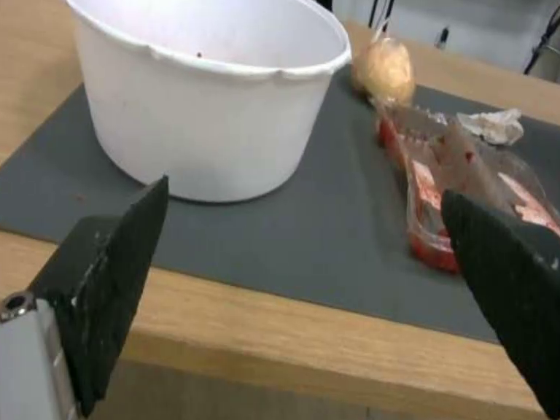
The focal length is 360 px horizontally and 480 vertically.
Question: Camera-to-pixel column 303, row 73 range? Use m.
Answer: 0.226 m

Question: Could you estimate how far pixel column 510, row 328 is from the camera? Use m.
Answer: 0.095 m

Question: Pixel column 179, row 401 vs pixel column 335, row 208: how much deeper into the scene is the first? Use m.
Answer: 0.682 m

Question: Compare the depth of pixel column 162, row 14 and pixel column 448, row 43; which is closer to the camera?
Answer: pixel column 162, row 14

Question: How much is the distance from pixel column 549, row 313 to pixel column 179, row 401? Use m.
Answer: 1.041 m

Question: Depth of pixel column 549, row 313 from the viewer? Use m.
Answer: 0.082 m

